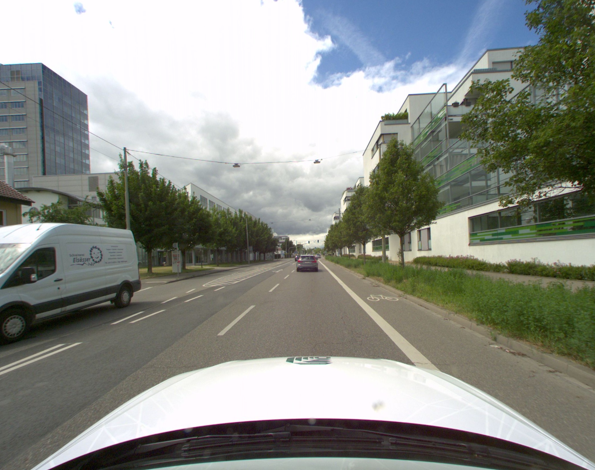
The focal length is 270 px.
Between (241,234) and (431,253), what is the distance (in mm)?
37351

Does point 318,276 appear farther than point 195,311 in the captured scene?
Yes

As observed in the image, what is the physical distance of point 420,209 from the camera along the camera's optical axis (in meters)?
14.3

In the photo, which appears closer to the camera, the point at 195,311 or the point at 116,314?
the point at 195,311

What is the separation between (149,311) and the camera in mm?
8135

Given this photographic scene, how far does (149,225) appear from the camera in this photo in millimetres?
25238

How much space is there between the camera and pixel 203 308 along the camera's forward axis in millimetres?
7950

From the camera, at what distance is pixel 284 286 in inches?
490

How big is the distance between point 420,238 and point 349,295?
24.3 m

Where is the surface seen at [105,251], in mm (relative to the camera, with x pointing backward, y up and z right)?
(-8622, -530, -5973)

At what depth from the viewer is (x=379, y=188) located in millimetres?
14355

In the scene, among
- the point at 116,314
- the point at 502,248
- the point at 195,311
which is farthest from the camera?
the point at 502,248

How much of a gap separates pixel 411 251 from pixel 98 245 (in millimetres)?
31467

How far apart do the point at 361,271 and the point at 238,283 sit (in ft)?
28.3

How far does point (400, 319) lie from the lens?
587 centimetres

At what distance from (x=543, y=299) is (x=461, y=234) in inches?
757

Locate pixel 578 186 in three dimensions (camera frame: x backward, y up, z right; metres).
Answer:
(-4.70, 0.83, 4.92)

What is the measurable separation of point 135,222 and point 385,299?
934 inches

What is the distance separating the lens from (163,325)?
6.22 metres

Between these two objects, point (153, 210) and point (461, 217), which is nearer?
point (461, 217)

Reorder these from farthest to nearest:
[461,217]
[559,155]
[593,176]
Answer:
[461,217] > [593,176] > [559,155]

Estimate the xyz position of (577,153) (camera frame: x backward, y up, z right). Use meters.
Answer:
(-4.24, 1.26, 4.38)

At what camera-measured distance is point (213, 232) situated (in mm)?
34910
